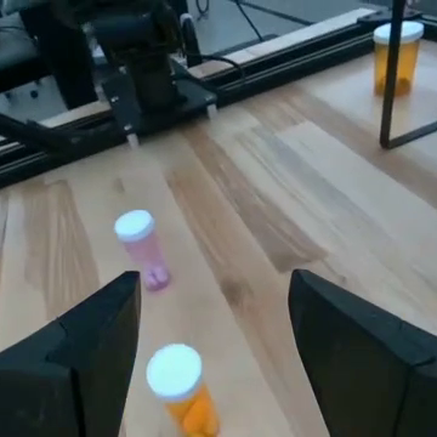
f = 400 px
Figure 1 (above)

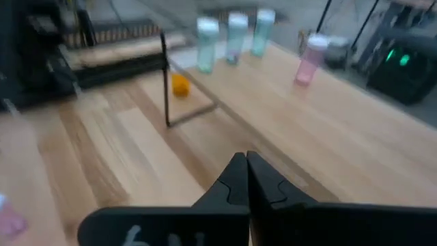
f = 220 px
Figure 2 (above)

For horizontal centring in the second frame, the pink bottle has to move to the left.
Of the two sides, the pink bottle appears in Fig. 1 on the left.
